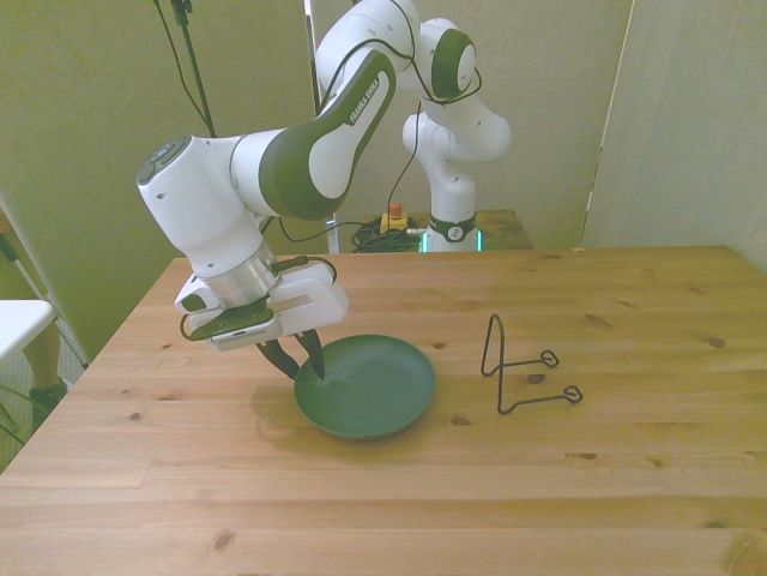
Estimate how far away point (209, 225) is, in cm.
47.9
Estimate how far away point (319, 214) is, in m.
0.496
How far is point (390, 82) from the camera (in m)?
0.585
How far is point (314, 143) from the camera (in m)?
0.466
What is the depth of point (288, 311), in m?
0.571
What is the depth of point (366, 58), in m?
0.560
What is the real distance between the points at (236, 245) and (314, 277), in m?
0.093
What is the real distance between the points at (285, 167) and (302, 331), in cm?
22.4
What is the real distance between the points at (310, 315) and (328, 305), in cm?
2.9
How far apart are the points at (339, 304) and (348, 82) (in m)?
0.257
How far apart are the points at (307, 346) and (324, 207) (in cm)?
20.9
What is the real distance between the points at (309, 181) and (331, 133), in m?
0.061
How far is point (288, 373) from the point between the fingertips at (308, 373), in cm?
3.0
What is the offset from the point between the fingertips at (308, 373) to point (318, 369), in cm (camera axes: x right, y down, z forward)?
1.7, -1.1, -2.4
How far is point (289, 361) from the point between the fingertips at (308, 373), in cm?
3.2
